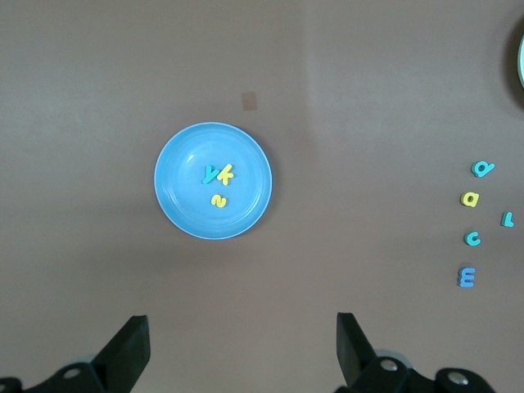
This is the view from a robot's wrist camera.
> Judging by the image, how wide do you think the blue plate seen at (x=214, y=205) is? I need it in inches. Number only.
7.7
